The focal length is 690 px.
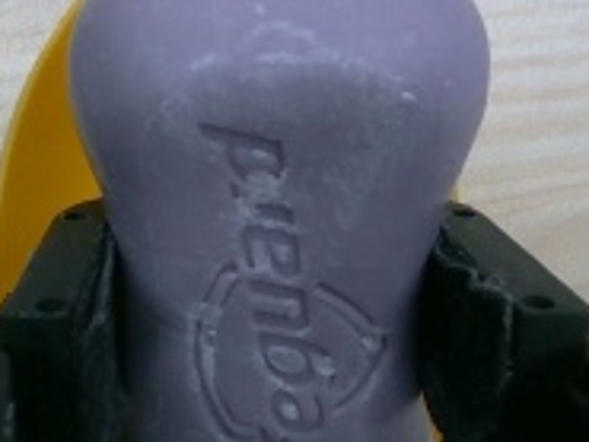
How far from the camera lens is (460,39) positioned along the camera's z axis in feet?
0.240

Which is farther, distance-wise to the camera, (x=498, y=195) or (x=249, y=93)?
(x=498, y=195)

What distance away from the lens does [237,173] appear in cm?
6.9

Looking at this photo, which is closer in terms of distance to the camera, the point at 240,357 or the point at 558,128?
the point at 240,357

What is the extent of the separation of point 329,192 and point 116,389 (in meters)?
0.036

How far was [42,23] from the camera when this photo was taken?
157 mm

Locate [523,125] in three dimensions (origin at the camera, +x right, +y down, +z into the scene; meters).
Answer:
(0.055, -0.023, 0.175)

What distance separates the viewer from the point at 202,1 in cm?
6.8

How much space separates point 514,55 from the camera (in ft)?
0.571

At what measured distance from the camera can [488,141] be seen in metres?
0.174

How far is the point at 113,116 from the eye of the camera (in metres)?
0.070

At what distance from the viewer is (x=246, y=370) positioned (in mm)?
75

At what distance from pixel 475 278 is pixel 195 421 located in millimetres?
35

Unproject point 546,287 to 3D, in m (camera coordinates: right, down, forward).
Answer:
(0.026, 0.007, 0.077)

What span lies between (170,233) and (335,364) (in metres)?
0.023

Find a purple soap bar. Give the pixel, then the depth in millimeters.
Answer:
(281, 233), 71 millimeters

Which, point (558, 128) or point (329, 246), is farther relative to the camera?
point (558, 128)

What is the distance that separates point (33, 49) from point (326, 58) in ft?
0.376

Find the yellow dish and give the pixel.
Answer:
(27,160)
